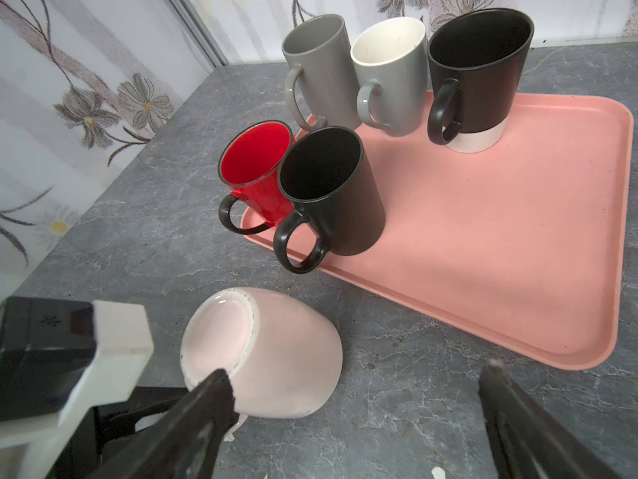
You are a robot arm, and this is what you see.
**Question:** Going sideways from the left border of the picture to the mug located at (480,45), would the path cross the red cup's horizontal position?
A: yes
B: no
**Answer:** A: yes

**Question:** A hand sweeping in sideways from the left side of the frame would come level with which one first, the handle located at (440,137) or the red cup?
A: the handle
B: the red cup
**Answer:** B: the red cup

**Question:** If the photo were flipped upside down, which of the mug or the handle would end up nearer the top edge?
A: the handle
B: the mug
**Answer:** A: the handle

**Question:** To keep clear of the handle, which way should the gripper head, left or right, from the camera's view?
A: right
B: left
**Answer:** B: left

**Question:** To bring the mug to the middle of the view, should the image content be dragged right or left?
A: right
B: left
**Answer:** B: left

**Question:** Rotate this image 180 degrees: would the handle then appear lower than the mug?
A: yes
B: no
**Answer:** B: no

